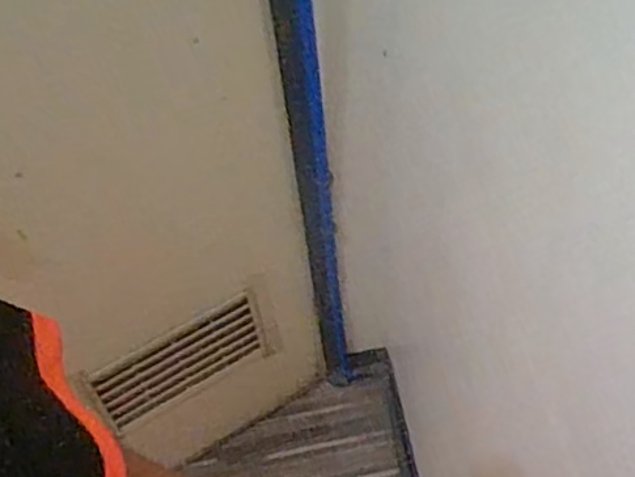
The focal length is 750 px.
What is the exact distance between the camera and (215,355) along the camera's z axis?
5.070 ft

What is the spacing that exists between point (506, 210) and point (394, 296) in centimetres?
33.2

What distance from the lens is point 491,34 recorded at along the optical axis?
130.4 centimetres

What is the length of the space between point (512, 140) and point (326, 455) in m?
0.84

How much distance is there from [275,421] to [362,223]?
551mm

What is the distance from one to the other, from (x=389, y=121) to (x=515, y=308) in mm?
548

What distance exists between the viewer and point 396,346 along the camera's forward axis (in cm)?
178.4

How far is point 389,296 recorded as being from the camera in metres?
1.73

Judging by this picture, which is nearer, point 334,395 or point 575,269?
point 575,269

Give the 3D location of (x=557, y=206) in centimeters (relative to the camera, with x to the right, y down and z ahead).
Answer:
(50.1, -6.7, 155.4)

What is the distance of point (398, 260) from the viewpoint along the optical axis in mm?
1681

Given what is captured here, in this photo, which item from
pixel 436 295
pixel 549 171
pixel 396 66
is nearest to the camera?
pixel 396 66

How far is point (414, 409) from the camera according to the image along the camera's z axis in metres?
1.79

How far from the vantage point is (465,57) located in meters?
1.33

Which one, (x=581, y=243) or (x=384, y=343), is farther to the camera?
(x=384, y=343)

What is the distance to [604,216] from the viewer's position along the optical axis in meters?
1.53

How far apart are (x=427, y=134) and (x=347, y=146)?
0.16 metres

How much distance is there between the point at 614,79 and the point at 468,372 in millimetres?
752

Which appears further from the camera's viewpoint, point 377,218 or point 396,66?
point 377,218

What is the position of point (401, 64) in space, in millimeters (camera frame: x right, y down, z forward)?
(150, -310, 1341)

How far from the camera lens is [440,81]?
1382mm

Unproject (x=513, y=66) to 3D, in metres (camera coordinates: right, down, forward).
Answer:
(0.357, -0.313, 1.353)

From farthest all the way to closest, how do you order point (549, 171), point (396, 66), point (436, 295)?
point (436, 295)
point (549, 171)
point (396, 66)
